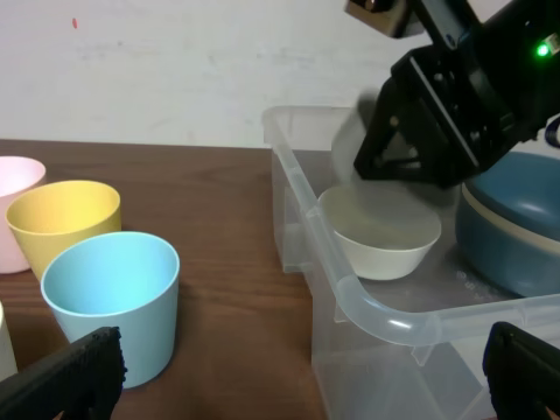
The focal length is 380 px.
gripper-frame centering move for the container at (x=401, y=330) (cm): 4.3 to the right, 3.7 down
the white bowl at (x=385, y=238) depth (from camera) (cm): 36.6
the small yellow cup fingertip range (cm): 29.3
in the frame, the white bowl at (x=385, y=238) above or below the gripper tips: above
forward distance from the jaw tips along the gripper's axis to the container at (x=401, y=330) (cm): 4.4
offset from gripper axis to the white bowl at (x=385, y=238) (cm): 8.6 to the right, 11.3 down
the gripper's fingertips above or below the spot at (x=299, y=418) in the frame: above
